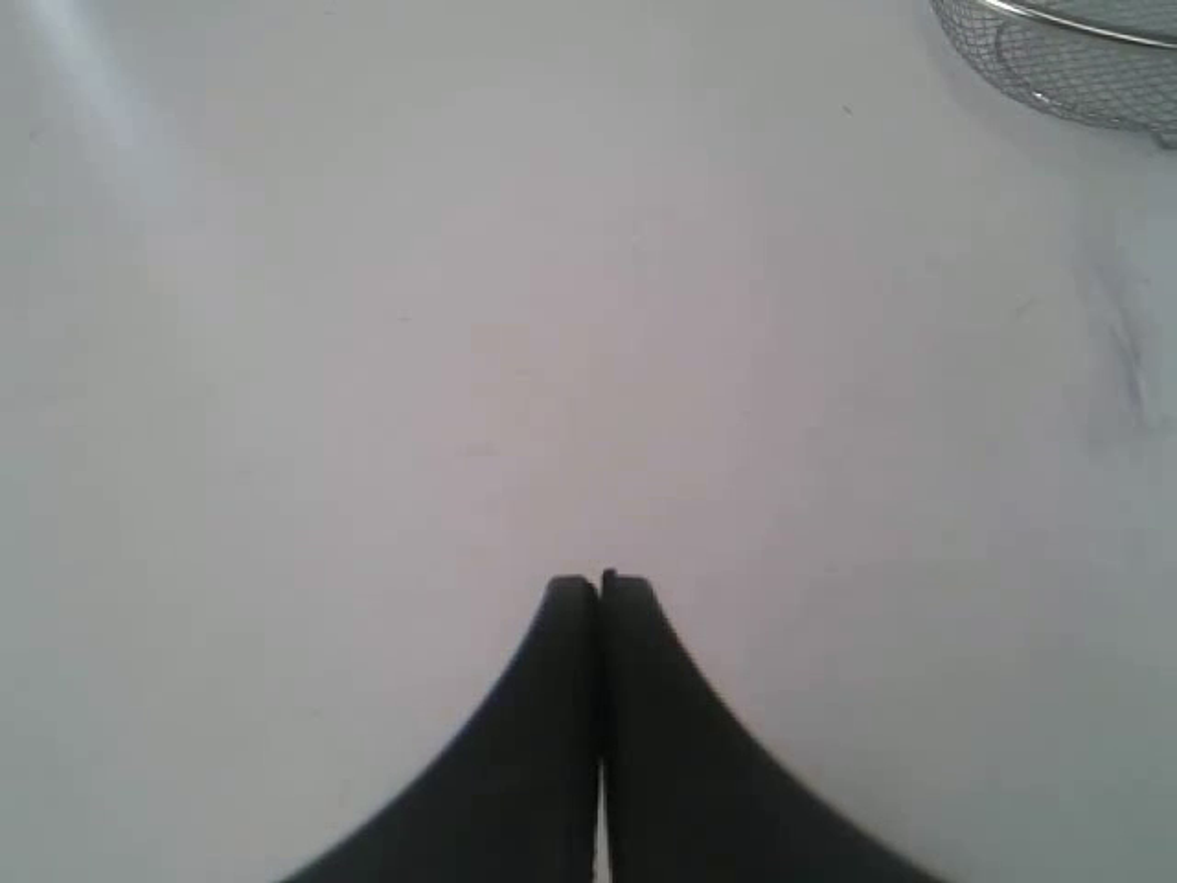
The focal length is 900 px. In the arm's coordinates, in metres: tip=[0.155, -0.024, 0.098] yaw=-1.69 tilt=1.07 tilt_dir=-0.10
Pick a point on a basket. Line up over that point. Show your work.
Basket: pixel (1085, 72)
Where the gripper would land: (609, 862)
Offset right in the image ≈ 0.167 m
Offset up in the image ≈ 0.235 m
Image right, in the arm's axes = (cos(yaw), sin(yaw)) = (cos(-1.69), sin(-1.69)) = (-0.119, -0.993)
Image up, in the arm's axes = (-sin(yaw), cos(yaw)) = (0.993, -0.119)
Move = offset right · image right + offset up · image up = 0.167 · (-0.119, -0.993) + 0.235 · (0.993, -0.119) = (0.213, -0.194) m
Goal = tip + move = (0.155, -0.024) + (0.213, -0.194) = (0.368, -0.218) m
Distance to move = √(0.213² + (-0.194)²) = 0.288 m
Lined up before moving (within 0.02 m)? 0.288 ≥ 0.02, so no
